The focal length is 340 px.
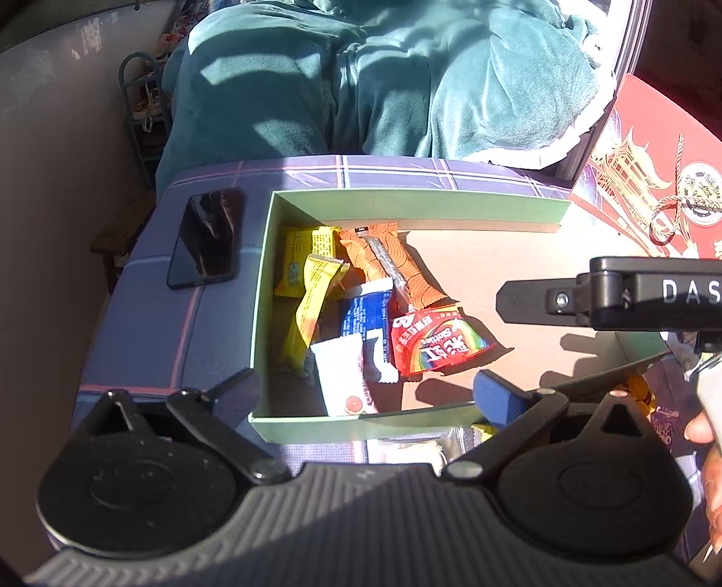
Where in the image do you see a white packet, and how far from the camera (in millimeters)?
(343, 375), 235 millimeters

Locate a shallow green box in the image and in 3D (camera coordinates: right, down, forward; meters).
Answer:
(406, 202), at (0.047, -0.095, 0.362)

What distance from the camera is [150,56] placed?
30.94 inches

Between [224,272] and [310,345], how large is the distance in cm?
13.7

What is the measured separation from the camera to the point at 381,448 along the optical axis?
0.759ft

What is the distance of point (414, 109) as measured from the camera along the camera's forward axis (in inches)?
21.00

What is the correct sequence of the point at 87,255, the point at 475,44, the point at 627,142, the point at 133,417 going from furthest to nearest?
the point at 87,255
the point at 475,44
the point at 627,142
the point at 133,417

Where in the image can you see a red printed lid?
(654, 180)

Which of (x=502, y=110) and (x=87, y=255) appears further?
(x=87, y=255)

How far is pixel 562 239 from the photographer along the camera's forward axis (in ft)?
1.337

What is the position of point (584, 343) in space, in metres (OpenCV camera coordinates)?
(0.237, 0.060, 0.301)

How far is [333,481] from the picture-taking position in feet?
0.182

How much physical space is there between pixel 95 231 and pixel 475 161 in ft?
3.704

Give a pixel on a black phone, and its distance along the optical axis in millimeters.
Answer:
(205,239), 352 millimeters

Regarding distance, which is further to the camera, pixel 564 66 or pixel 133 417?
pixel 564 66

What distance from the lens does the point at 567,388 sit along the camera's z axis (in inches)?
8.18

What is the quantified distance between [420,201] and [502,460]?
330 millimetres

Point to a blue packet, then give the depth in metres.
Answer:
[365, 316], 0.277 metres

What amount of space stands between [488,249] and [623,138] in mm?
250

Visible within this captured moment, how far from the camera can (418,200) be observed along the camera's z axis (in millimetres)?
361

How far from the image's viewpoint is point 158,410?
7.6 cm

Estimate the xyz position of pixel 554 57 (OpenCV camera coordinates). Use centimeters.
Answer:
(28.6, -34.7, 35.3)

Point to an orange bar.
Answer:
(388, 262)
